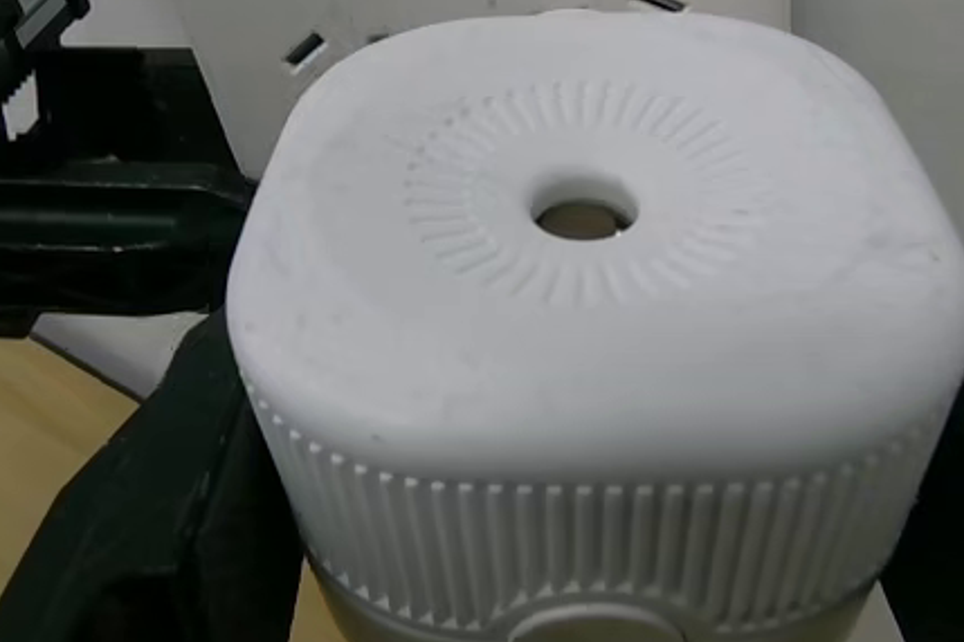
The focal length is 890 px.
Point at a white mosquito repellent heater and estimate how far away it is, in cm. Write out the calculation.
Position in the image: (603, 301)
Edges: (239, 365), (962, 365)
Apparent size = 962 - 239 = 723 px
Physical size ~ 5.1 cm
Distance from the camera = focal length * physical size / apparent size = 890 * 5.1 / 723 = 6.3 cm
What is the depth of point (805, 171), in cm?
7.3
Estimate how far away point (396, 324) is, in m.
0.062
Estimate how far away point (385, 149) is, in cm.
7.6
